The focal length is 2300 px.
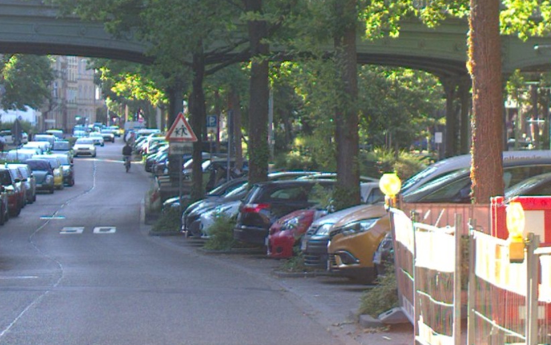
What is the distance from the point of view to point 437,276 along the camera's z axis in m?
17.8

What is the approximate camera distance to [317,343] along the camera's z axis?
61.3 ft

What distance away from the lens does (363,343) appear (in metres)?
18.8

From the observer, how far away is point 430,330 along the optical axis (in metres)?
20.2

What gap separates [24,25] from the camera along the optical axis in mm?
64997
